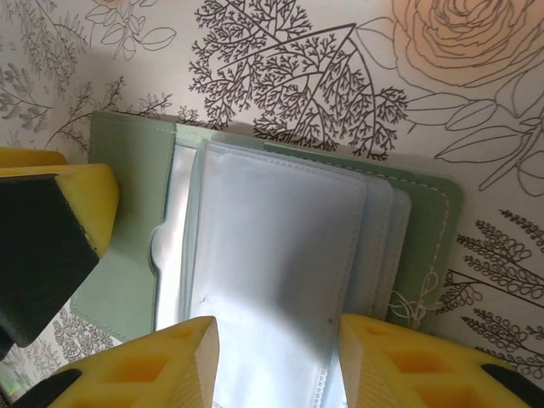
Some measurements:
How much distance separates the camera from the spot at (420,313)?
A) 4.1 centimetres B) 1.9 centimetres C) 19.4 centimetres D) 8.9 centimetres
D)
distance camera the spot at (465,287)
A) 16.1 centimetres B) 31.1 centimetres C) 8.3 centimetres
C)
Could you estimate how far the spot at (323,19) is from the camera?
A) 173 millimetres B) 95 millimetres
B)
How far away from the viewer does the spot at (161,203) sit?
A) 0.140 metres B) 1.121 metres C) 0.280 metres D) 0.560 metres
A)
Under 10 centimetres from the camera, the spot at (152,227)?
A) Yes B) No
B)
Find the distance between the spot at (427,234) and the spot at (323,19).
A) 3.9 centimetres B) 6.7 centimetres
B)
